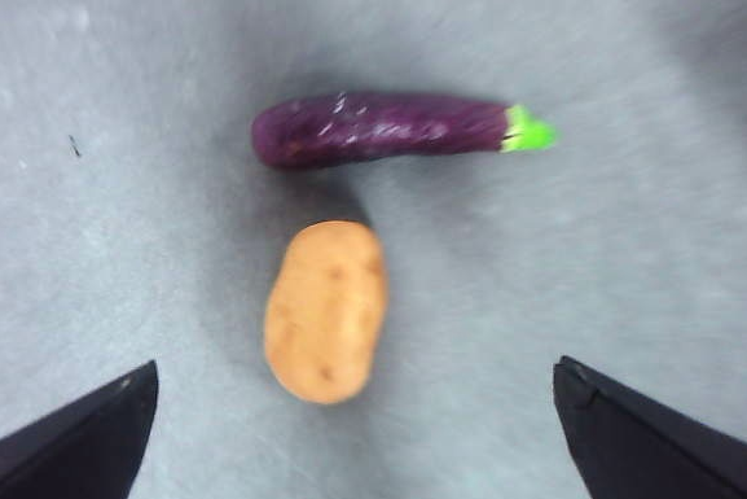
in-hand camera vertical offset from the tool axis to the eggplant seen at 387,127	Up: 0.028 m
remaining stroke from the gripper tips to the potato seen at 325,310	0.140 m
the eggplant seen at 387,127 left or right of hand	Right
the eggplant seen at 387,127 depth (from camera)	0.317 m
the potato seen at 325,310 offset left or right of the jaws	Left: 0.015 m
